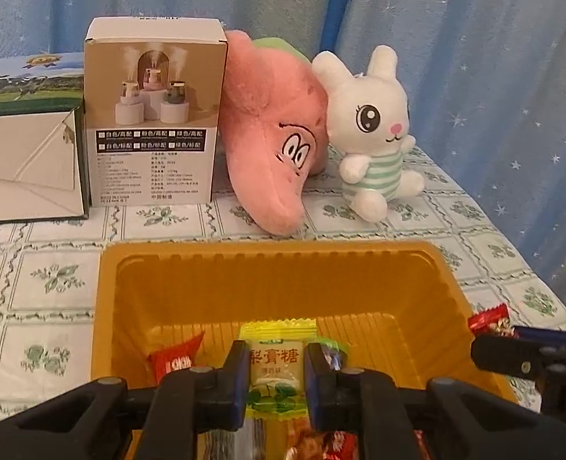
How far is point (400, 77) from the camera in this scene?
0.61 metres

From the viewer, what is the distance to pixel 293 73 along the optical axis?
0.42 m

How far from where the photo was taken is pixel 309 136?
0.45 m

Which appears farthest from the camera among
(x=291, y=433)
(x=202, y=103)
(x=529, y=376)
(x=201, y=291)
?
(x=202, y=103)

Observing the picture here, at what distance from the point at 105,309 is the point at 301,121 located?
0.28m

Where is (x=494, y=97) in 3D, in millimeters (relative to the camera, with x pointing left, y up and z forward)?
(-391, 251, 682)

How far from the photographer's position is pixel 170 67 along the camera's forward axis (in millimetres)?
347

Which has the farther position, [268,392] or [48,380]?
[48,380]

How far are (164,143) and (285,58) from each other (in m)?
0.16

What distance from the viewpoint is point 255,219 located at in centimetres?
41.1

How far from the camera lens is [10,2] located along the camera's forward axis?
0.51m

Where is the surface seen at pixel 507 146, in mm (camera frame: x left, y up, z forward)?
(-448, 171, 743)

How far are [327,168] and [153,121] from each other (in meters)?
0.26

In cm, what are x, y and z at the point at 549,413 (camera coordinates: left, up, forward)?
(-10.2, -6.8, 12.4)

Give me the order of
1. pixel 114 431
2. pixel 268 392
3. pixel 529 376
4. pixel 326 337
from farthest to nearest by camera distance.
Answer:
pixel 326 337 > pixel 529 376 > pixel 268 392 > pixel 114 431

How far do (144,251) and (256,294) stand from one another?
0.301 ft

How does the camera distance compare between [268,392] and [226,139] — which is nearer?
[268,392]

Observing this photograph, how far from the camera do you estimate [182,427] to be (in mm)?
72

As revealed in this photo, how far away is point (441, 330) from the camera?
1.012 ft

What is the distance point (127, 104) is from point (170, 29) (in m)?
0.08

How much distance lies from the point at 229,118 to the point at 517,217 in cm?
69.2

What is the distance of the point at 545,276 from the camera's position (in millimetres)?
1020
